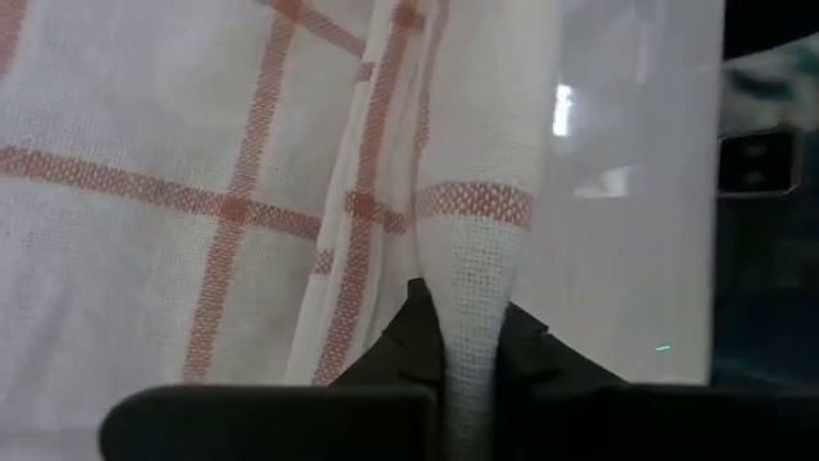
> How far must the end effector travel sideways and vertically to aim directly at the cloth located at <271, 155> (inches)?
2.1 to the left; 1.4 up
> Would moving the gripper 0.53 inches in its pointing direction leave it still before the cloth located at <271, 155>?
yes
